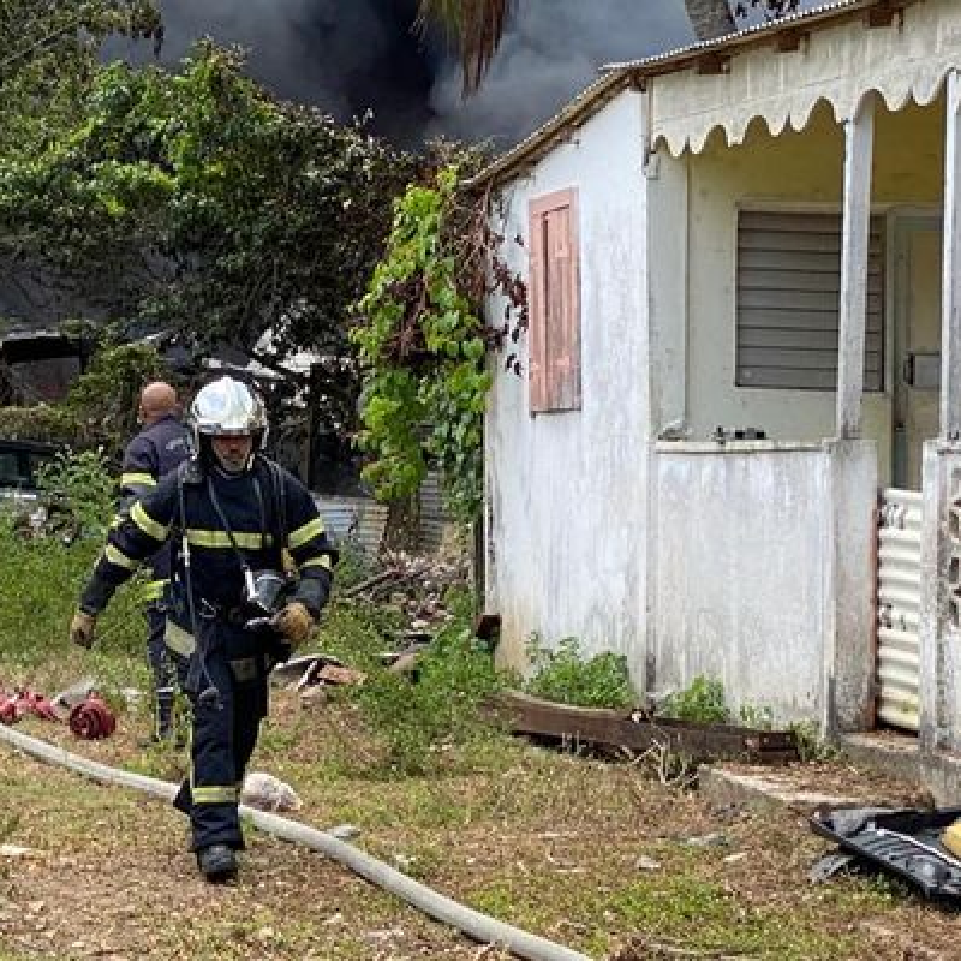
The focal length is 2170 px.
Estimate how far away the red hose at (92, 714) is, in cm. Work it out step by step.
Edge pixels: (67, 718), (116, 718)
Real span ~ 26.8 cm
Span in pixels = 116 - 67 = 49 px
Depth = focal length * real span / span in pixels = 2170 * 26.8 / 49 = 1186.9 cm
